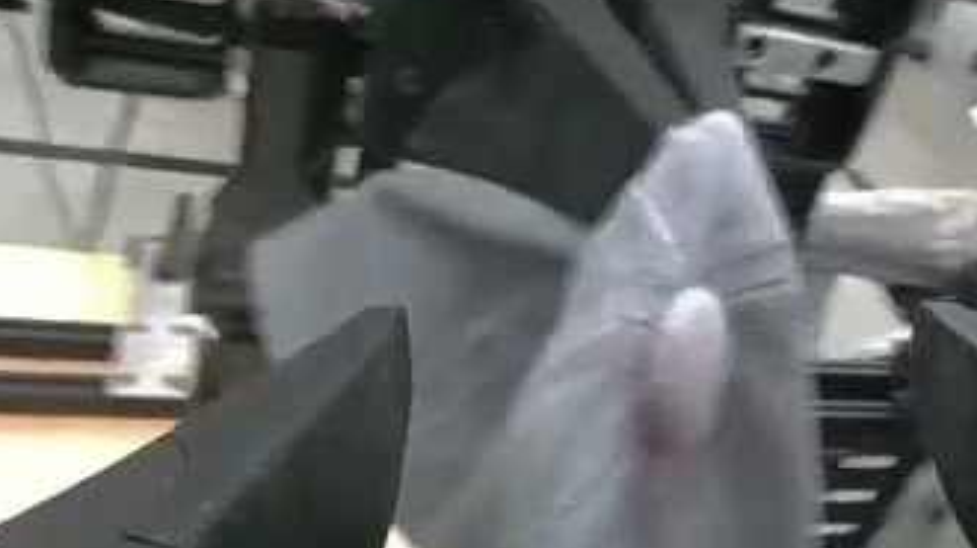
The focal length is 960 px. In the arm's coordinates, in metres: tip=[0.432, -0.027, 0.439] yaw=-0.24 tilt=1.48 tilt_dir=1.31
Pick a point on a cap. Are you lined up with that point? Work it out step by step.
Cap: at (688, 336)
Spot straight below the gripper: (650, 334)
Gap right in the image ≈ 0.003 m
Gap up in the image ≈ -0.005 m
Image right, in the arm's axes = (cos(yaw), sin(yaw)) = (cos(-0.24), sin(-0.24)) = (0.971, -0.238)
Image up, in the arm's axes = (-sin(yaw), cos(yaw)) = (0.238, 0.971)
Move = gap right * image right + gap up * image up = 0.003 * (0.971, -0.238) + (-0.005) * (0.238, 0.971) = (0.002, -0.006) m
New position = tip + move = (0.432, -0.027) + (0.002, -0.006) = (0.434, -0.033) m
Length of the move = sqrt(0.002^2 + (-0.006)^2) = 0.006 m
Lined up (within 0.02 m)? 0.006 < 0.02, so yes
